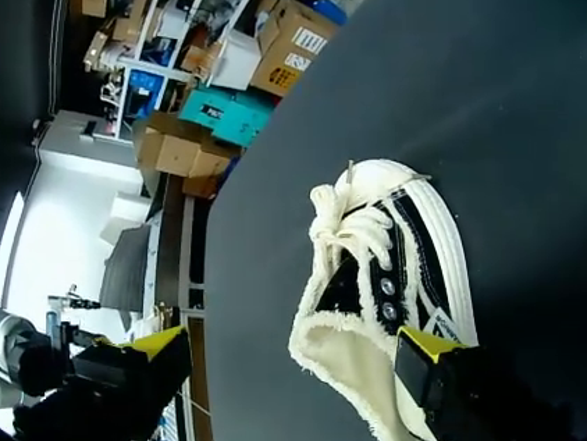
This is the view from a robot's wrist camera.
What's the distance from my viewpoint to the sneaker seen at (x=387, y=283)? Answer in m.
0.17 meters

What's the distance to the spot at (x=320, y=276) from the camera position? Answer in m.
0.21 meters

In this picture, how far from the camera is the spot at (x=259, y=391)? Answer in m.
0.41 meters

